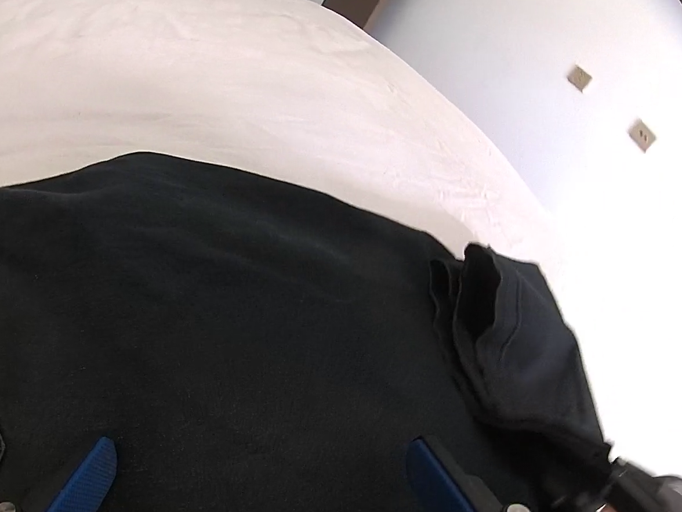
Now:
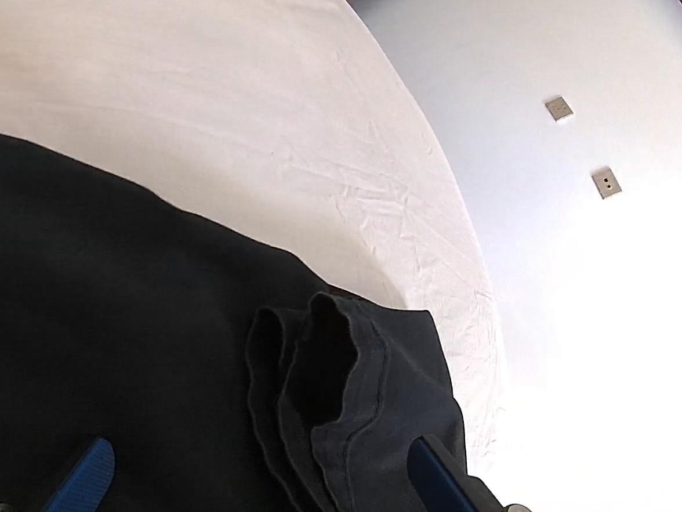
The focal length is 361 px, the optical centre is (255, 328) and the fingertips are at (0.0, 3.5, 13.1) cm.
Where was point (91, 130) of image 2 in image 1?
[258, 166]
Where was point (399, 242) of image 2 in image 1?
[491, 228]
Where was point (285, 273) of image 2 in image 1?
[427, 248]
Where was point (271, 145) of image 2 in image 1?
[381, 167]
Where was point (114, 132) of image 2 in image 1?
[275, 166]
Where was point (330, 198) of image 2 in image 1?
[434, 201]
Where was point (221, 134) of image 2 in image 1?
[346, 162]
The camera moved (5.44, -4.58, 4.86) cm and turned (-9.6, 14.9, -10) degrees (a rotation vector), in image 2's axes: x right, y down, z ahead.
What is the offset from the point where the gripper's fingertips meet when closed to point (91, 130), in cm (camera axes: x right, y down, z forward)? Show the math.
Match in image 1: (258, 166)
Lens distortion: too large to triangulate
Depth ≈ 15.3 cm
Right of the camera ≈ -8.5 cm
Down from the camera ≈ -10.3 cm
Offset = (right, down, depth) - fingertips = (-8.5, -10.3, 15.3) - (0.0, 3.5, 13.1) = (-8.5, -13.8, 2.2) cm
Between the fingers? no
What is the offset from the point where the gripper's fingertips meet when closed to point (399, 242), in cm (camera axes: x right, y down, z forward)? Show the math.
Match in image 1: (491, 228)
Lens distortion: too large to triangulate
Depth ≈ 29.5 cm
Right of the camera ≈ 12.7 cm
Down from the camera ≈ -7.6 cm
Offset = (right, down, depth) - fingertips = (12.7, -7.6, 29.5) - (0.0, 3.5, 13.1) = (12.7, -11.1, 16.4) cm
Between the fingers? no
